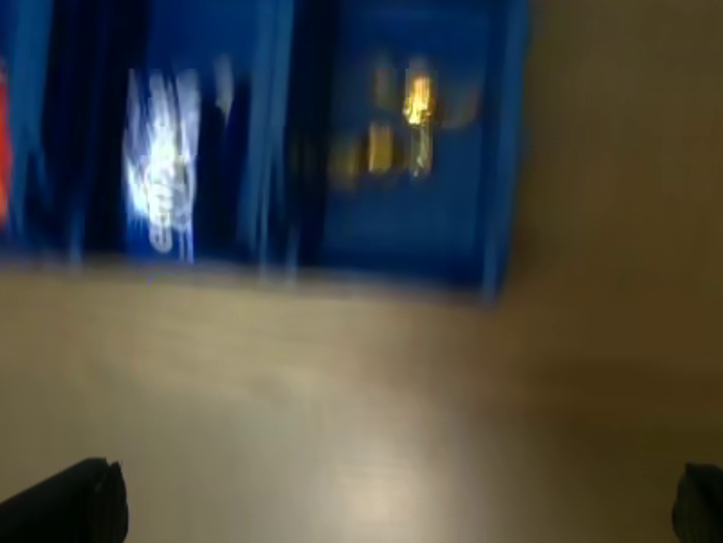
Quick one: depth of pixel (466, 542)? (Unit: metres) about 0.292 metres
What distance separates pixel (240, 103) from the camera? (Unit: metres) about 0.276 metres
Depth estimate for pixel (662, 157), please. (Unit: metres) about 0.294 metres
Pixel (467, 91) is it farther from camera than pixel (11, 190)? yes
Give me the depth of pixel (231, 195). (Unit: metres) about 0.281 metres
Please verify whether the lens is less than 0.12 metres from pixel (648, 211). no
